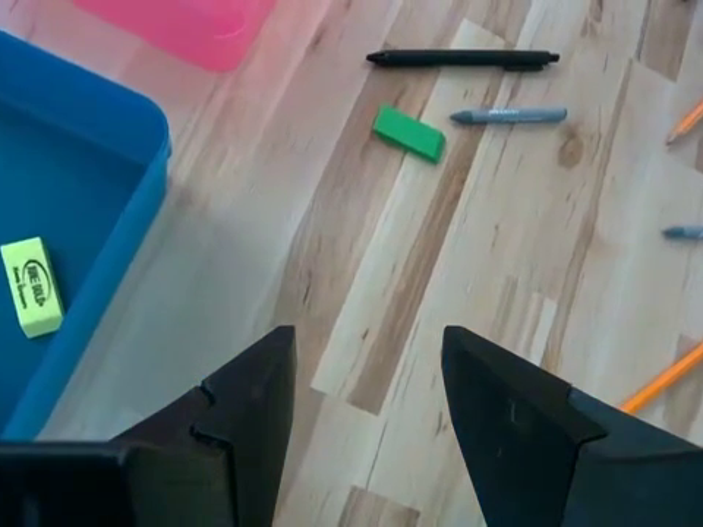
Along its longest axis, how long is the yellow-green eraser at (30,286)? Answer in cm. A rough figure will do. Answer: 5 cm.
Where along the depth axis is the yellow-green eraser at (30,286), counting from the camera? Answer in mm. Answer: 243 mm.
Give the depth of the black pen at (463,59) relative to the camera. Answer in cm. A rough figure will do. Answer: 33 cm.
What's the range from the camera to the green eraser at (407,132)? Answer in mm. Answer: 309 mm.
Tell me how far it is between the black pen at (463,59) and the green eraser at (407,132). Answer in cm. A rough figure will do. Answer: 7 cm.
